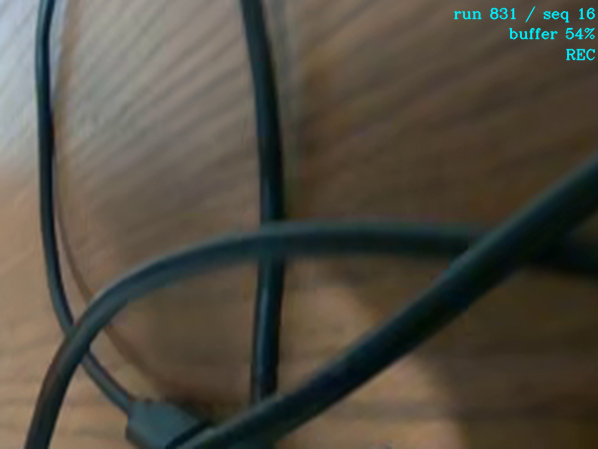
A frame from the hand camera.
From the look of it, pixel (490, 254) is four inches from the camera.
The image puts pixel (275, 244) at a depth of six inches.
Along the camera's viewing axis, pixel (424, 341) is five inches out.
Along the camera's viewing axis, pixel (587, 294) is four inches out.
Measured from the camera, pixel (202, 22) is seven inches away.
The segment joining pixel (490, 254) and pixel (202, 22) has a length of four inches.
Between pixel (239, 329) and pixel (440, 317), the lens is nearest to pixel (440, 317).
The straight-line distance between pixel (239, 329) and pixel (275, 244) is one inch.
